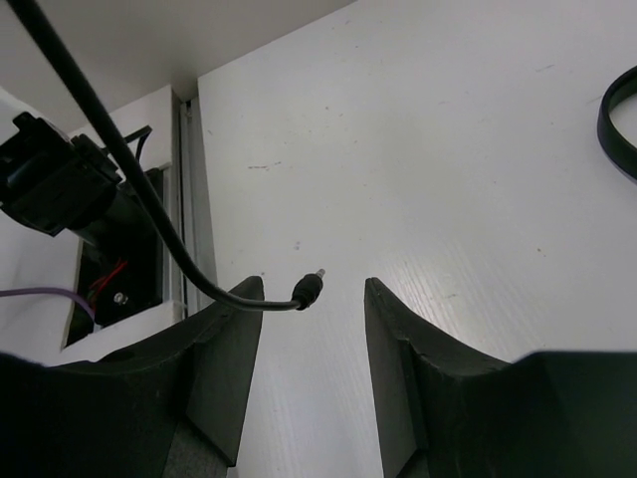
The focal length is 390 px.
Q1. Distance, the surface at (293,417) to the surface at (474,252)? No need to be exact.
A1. Around 18 centimetres.

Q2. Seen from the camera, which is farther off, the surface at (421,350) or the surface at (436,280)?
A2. The surface at (436,280) is further.

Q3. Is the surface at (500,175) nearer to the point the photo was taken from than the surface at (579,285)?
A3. no

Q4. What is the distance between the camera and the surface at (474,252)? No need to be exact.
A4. The surface at (474,252) sits about 30 centimetres away.

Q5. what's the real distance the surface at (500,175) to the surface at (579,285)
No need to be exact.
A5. Best guess: 11 centimetres.

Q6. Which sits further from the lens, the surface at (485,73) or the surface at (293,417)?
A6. My answer is the surface at (485,73).

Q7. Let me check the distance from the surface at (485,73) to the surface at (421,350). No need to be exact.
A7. Estimated: 41 centimetres.

